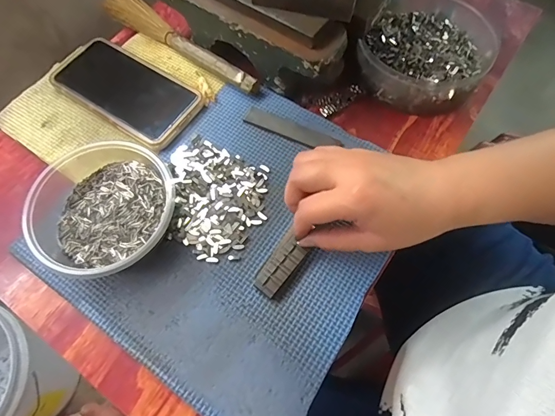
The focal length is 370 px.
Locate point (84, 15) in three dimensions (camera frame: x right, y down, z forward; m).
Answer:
(-0.278, -0.278, 0.536)

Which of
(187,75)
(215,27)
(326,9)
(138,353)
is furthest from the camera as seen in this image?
(187,75)

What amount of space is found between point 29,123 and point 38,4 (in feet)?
0.753

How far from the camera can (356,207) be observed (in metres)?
0.246

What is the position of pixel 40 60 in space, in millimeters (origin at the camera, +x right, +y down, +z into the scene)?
(-340, -212, 536)

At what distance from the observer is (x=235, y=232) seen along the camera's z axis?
323mm

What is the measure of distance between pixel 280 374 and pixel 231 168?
0.181 meters

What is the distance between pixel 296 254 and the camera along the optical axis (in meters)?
0.308

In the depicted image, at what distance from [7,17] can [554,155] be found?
0.630 metres

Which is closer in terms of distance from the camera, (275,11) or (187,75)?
(275,11)

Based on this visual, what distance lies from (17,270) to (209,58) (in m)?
0.273

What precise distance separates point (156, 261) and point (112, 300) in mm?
46

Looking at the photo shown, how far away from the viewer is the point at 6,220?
0.350m

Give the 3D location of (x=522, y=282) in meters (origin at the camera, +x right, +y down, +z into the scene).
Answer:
(0.268, 0.081, 0.408)

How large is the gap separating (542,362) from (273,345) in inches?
6.75

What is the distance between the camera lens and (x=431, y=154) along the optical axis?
14.60 inches

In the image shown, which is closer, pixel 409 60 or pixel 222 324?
pixel 222 324

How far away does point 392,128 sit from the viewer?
15.20 inches

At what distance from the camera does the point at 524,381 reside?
19.7cm

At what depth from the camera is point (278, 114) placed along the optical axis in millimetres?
382

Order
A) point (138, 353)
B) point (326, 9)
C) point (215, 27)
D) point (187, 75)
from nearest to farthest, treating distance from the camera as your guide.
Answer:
1. point (138, 353)
2. point (326, 9)
3. point (215, 27)
4. point (187, 75)

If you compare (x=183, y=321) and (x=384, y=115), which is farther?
(x=384, y=115)

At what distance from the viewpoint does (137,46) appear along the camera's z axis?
42.9cm
